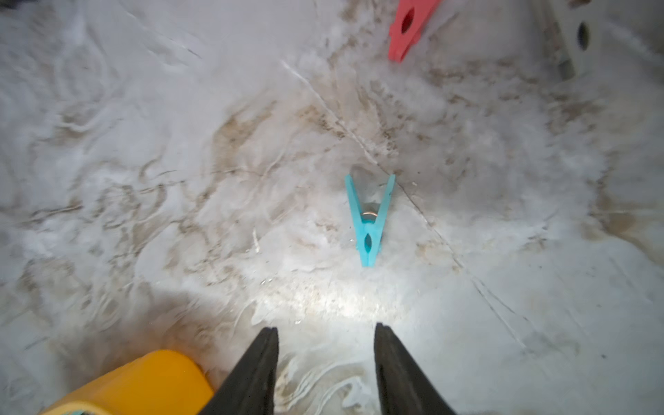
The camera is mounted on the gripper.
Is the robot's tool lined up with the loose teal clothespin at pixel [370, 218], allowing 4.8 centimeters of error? yes
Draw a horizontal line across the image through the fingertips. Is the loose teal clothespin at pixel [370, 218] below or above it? The loose teal clothespin at pixel [370, 218] appears above the fingertips in the image.
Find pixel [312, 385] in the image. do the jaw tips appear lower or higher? The jaw tips are higher in the image.
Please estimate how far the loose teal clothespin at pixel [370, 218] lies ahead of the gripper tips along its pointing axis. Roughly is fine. 7 centimeters along the approach axis.
